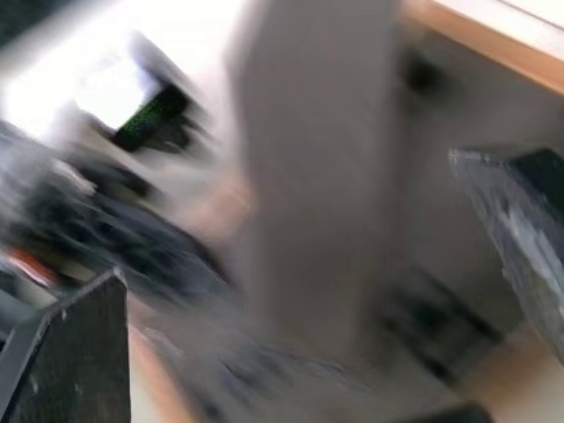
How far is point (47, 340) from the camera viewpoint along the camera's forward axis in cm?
7.5

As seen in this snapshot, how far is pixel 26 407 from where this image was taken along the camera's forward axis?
0.067 meters

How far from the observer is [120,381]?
0.312 ft

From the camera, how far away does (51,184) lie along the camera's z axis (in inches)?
8.90

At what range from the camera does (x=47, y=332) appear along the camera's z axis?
0.076 m

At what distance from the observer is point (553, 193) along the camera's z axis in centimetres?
7.4

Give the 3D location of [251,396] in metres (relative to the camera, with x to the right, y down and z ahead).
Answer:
(-0.014, 0.082, 0.239)

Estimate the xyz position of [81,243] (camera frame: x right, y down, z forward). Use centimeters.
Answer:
(-8.5, 1.4, 22.2)

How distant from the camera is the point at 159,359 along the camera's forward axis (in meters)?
0.255

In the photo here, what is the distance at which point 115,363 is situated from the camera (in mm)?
94

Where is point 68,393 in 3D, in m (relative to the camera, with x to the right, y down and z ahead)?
(-0.031, 0.027, 0.077)

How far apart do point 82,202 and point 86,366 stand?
0.502 ft

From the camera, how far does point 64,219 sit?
0.729ft

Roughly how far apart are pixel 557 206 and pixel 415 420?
3.5cm
